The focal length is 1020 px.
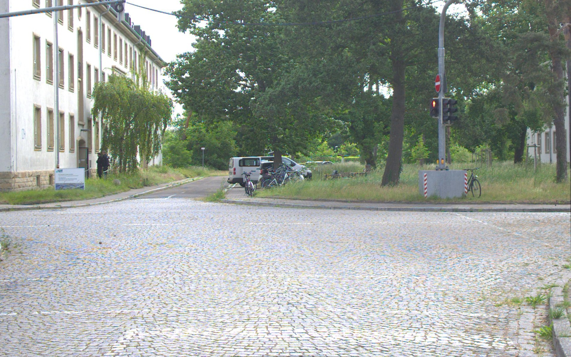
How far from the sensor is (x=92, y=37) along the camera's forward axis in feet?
206

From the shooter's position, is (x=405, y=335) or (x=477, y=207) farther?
(x=477, y=207)

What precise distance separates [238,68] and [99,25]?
57.6 ft

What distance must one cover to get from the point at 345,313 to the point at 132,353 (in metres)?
2.79

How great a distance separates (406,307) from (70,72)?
4817 centimetres

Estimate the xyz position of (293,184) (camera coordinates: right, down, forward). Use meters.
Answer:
(0.48, 0.41, 46.28)

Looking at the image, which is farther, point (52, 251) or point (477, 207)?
point (477, 207)

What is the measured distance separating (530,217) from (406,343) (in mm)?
18183

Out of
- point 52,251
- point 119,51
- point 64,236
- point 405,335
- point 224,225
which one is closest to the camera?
point 405,335

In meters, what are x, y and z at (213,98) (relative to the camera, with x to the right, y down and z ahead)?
(-3.64, -3.93, 53.19)

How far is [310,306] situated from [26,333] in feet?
9.67

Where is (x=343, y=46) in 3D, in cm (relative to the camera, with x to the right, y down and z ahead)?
(249, -532, 4243)

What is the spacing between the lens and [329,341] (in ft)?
28.5

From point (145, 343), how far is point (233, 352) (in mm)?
933

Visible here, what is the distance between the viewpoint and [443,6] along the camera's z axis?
40496 millimetres

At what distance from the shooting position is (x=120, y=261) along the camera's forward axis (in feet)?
51.0

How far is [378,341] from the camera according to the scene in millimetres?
8756

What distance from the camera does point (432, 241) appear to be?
19.3 metres

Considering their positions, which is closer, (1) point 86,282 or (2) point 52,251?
(1) point 86,282

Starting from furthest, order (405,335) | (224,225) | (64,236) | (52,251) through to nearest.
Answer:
1. (224,225)
2. (64,236)
3. (52,251)
4. (405,335)

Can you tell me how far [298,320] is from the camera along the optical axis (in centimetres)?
978

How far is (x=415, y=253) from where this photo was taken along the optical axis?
16.6 meters

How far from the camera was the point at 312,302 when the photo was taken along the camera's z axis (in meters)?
11.1
